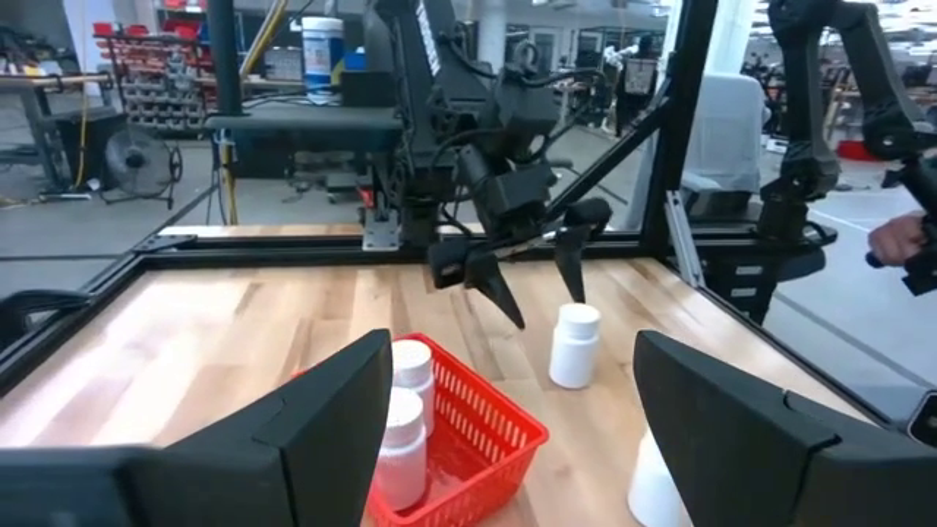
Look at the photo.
Q1. Which direction word would guide someone correctly about where the bottle seen at (574, 352) is relative to the cap seen at (404, 409), right or left?
A1. right

Q2. If this photo were turned upside down, would the bottle seen at (574, 352) show up to the right or left of the cap seen at (404, 409)?
A2. left

